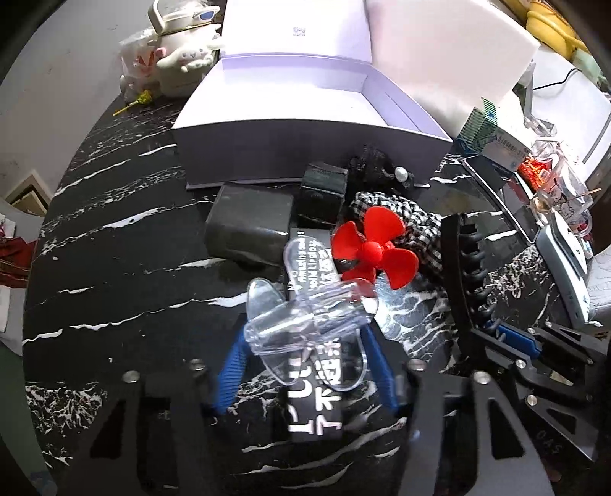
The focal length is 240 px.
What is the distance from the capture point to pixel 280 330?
0.095 m

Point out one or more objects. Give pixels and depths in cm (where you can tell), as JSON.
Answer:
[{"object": "red propeller", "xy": [372, 252], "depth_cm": 12.6}, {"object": "open lilac box", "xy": [306, 153], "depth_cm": 16.1}, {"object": "black label card", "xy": [317, 385], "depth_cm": 9.7}, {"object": "clear plastic propeller", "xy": [306, 321]}]

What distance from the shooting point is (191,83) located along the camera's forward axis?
235mm

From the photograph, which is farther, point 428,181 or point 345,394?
point 428,181

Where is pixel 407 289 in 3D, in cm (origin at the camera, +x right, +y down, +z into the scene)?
(7.0, 2.1, 14.8)

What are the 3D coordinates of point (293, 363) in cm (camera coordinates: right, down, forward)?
(-0.5, 4.9, 10.2)

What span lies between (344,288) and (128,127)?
0.355 meters

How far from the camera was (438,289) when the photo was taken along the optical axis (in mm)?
151

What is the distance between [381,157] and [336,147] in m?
0.034

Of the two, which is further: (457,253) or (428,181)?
(428,181)

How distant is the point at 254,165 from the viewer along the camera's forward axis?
165 millimetres

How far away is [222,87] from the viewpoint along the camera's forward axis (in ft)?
0.814

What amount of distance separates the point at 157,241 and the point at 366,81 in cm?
35.6

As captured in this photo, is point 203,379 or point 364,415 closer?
point 203,379

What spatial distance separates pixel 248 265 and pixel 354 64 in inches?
13.07

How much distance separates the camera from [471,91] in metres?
0.204

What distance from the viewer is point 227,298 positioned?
13.3 centimetres

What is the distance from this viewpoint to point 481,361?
10.0cm
